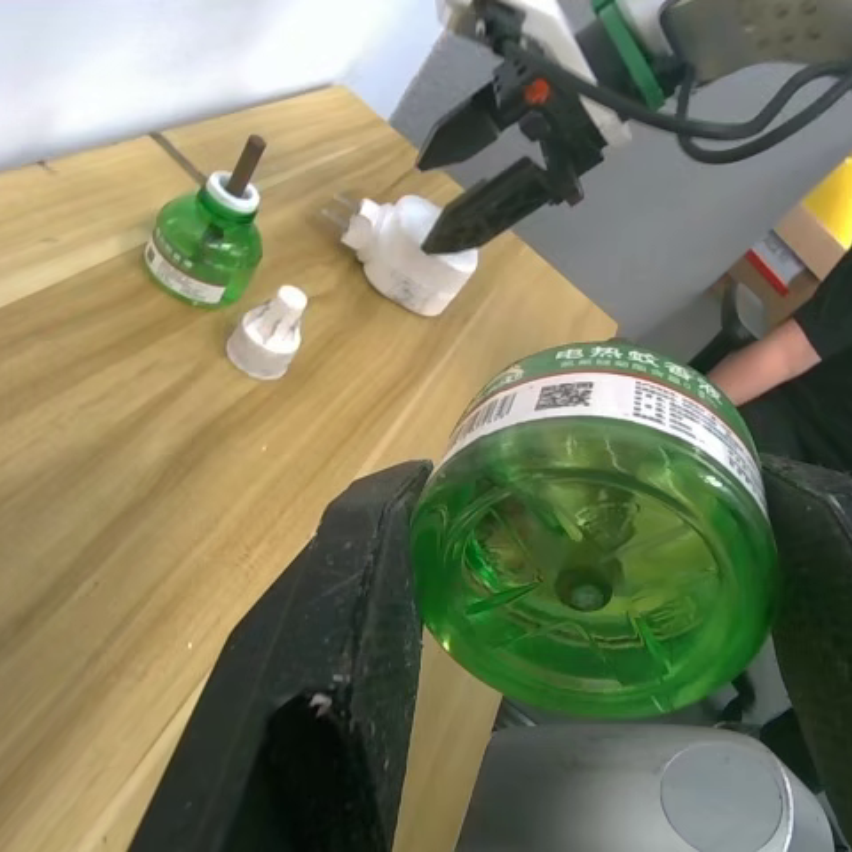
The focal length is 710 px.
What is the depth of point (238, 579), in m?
0.24
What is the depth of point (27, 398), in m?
0.23
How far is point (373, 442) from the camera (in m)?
0.32
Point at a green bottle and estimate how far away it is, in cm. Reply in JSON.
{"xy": [590, 517], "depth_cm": 8.1}
